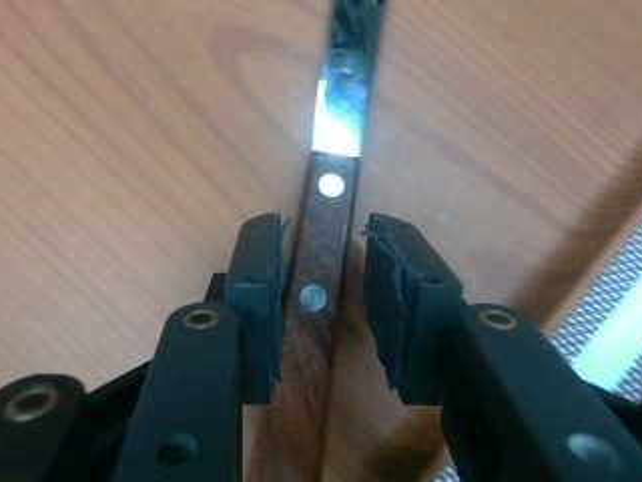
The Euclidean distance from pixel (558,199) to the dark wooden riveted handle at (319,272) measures seven centimetres.
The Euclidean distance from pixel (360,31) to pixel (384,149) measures three centimetres.
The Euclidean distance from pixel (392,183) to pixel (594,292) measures six centimetres.
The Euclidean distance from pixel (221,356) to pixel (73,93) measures ten centimetres.
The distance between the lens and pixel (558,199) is twelve centimetres.
